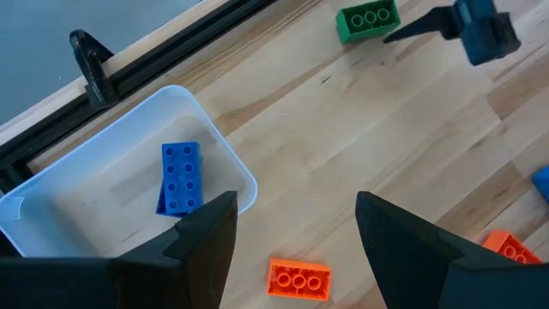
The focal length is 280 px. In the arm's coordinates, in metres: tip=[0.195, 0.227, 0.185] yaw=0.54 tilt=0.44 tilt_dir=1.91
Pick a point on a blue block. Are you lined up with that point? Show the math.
Blue block: at (182, 185)
Going straight down, the gripper lands at: (270, 189)
Offset right in the picture ≈ -0.084 m
Offset up in the picture ≈ 0.005 m
Picture right, in the arm's axes = (cos(yaw), sin(yaw)) = (cos(0.54), sin(0.54)) = (0.858, 0.514)
Picture up, in the arm's axes = (-sin(yaw), cos(yaw)) = (-0.514, 0.858)
Move = offset right × picture right + offset up × picture up = -0.084 × (0.858, 0.514) + 0.005 × (-0.514, 0.858) = (-0.075, -0.039) m
Target = tip + move = (0.195, 0.227) + (-0.075, -0.039) = (0.120, 0.188) m
Distance to move = √((-0.075)² + (-0.039)²) = 0.085 m
Lined up (within 0.02 m)? 0.085 ≥ 0.02, so no
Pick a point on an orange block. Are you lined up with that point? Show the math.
Orange block: at (298, 279)
Going straight down, the gripper lands at: (270, 189)
Offset right in the picture ≈ 0.028 m
Offset up in the picture ≈ -0.096 m
Picture right, in the arm's axes = (cos(yaw), sin(yaw)) = (cos(0.54), sin(0.54)) = (0.858, 0.514)
Picture up, in the arm's axes = (-sin(yaw), cos(yaw)) = (-0.514, 0.858)
Move = offset right × picture right + offset up × picture up = 0.028 × (0.858, 0.514) + (-0.096) × (-0.514, 0.858) = (0.073, -0.068) m
Target = tip + move = (0.195, 0.227) + (0.073, -0.068) = (0.268, 0.159) m
Distance to move = √(0.073² + (-0.068)²) = 0.100 m
Lined up (within 0.02 m)? 0.100 ≥ 0.02, so no
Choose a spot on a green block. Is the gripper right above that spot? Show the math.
Green block: at (364, 21)
Going straight down, the gripper lands at: (270, 189)
Offset right in the picture ≈ 0.104 m
Offset up in the picture ≈ 0.183 m
Picture right, in the arm's axes = (cos(yaw), sin(yaw)) = (cos(0.54), sin(0.54)) = (0.858, 0.514)
Picture up, in the arm's axes = (-sin(yaw), cos(yaw)) = (-0.514, 0.858)
Move = offset right × picture right + offset up × picture up = 0.104 × (0.858, 0.514) + 0.183 × (-0.514, 0.858) = (-0.005, 0.210) m
Target = tip + move = (0.195, 0.227) + (-0.005, 0.210) = (0.190, 0.437) m
Distance to move = √((-0.005)² + 0.210²) = 0.210 m
Lined up (within 0.02 m)? 0.210 ≥ 0.02, so no
